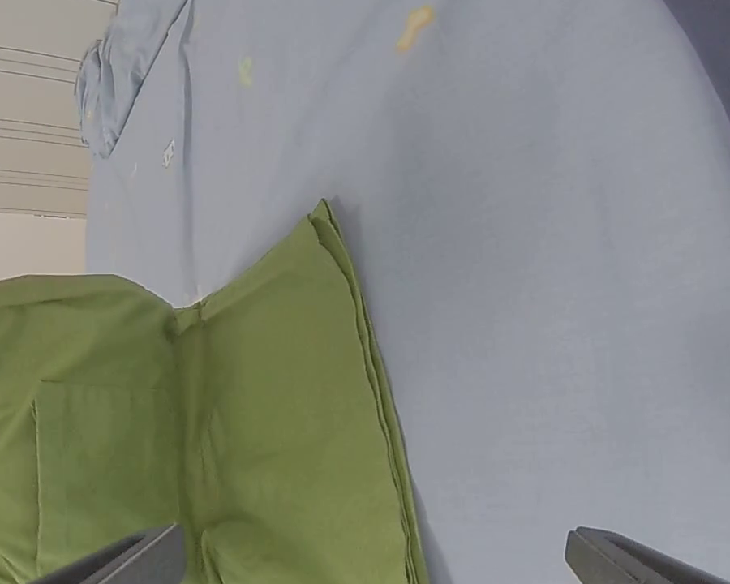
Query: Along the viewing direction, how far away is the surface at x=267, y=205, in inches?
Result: 12.2 in
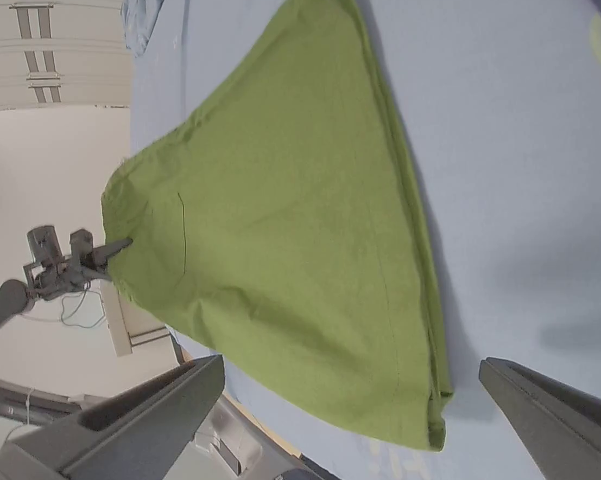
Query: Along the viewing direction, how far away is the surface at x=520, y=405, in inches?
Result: 2.2 in
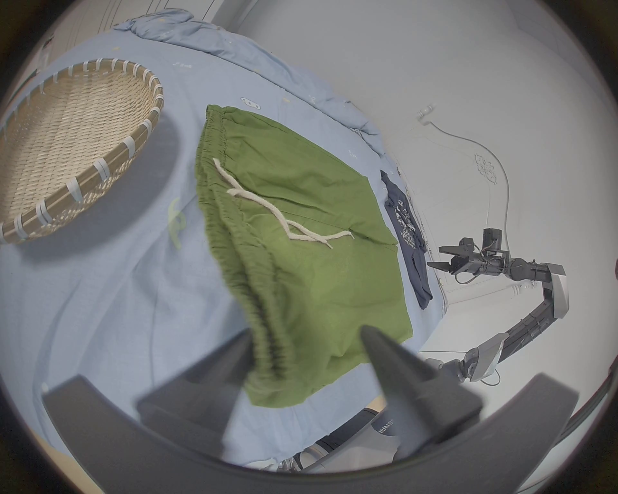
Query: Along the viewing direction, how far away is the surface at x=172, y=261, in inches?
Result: 5.3 in
